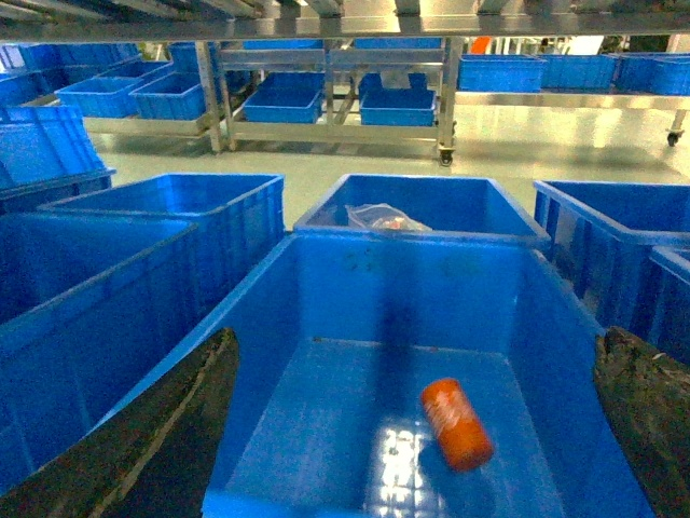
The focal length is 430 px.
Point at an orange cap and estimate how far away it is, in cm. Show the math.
Location: (456, 423)
Endpoints: (433, 382), (476, 467)
Span in pixels = sqrt((476 - 433)^2 + (467 - 382)^2) = 95 px
True span: about 8.9 cm
Distance from the camera = focal length * true span / span in pixels = 430 * 8.9 / 95 = 40.3 cm
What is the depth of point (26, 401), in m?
0.360
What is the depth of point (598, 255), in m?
0.657
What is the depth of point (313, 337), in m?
0.625
